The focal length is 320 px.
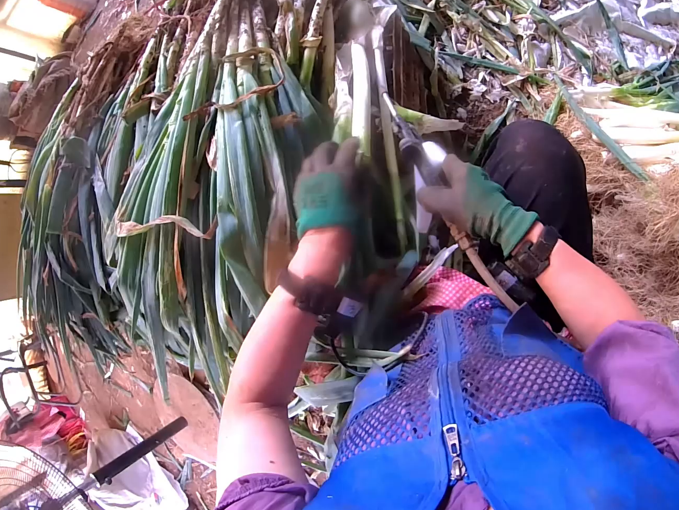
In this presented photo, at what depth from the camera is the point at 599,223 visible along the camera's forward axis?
20.30 inches

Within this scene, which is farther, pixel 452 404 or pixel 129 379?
pixel 129 379

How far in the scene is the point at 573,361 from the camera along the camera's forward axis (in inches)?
10.33

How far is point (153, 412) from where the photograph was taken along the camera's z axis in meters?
1.282

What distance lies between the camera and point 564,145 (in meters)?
0.323

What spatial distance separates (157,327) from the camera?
462 mm

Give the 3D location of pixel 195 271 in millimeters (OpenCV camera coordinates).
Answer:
(-224, 24, 463)

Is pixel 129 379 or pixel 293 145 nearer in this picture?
pixel 293 145

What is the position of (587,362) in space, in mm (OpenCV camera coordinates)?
(267, 115, 258)

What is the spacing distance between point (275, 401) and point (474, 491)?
0.786 ft

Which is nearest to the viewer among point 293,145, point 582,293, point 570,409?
point 570,409

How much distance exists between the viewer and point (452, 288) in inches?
16.46

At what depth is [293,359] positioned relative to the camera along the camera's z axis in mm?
344

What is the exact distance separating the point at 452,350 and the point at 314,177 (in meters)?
0.250

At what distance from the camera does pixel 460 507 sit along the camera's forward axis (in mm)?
141

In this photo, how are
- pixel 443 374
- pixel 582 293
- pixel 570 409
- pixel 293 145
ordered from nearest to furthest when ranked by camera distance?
pixel 570 409
pixel 443 374
pixel 582 293
pixel 293 145

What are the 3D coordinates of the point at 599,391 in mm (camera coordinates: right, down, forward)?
(215, 113, 185)

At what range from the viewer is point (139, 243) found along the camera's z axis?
44.9 centimetres

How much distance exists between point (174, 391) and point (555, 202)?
1392mm

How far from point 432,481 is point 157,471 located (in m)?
1.870

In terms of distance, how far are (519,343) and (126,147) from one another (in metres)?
0.734

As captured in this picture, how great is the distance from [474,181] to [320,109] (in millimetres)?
342

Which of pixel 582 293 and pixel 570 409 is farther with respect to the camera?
pixel 582 293
